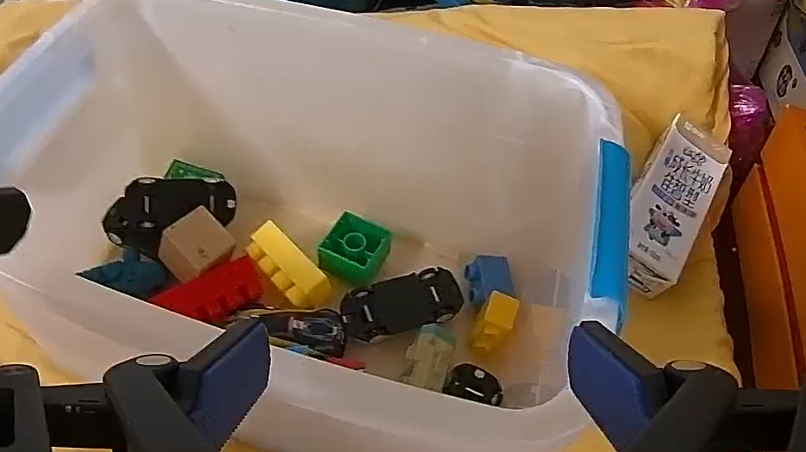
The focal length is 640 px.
Operator: Suppose wrapping paper unrolled sideways across the frame reached the green building block at pixel (353,250) first and the red block at pixel (224,288) second. Which edge, left or right, did it start at?
Robot: right
Operator: If the arm reached for the image centre instead of the small milk carton at pixel (679,180), which way would it need to shift to reach the small milk carton at pixel (679,180), left or right?
Robot: right
Operator: Moving the red block at pixel (224,288) the greatest distance sideways to touch a side border, which border, left or right, would it touch?
Robot: right
Operator: Want the small milk carton at pixel (679,180) closer to the image centre? Push it from which side, right or left?
Robot: right
